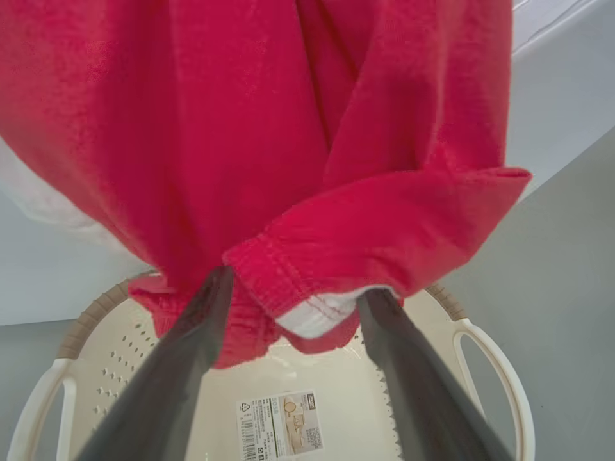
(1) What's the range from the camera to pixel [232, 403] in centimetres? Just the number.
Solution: 30.7
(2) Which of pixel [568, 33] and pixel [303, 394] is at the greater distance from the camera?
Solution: pixel [303, 394]
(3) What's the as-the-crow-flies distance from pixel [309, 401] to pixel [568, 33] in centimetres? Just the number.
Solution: 35.1
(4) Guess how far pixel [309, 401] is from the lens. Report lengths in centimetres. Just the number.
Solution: 32.8
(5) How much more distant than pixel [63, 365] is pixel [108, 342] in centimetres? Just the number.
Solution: 3.5
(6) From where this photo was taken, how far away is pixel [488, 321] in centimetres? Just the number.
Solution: 45.6
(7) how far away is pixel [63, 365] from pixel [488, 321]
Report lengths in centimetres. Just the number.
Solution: 50.2
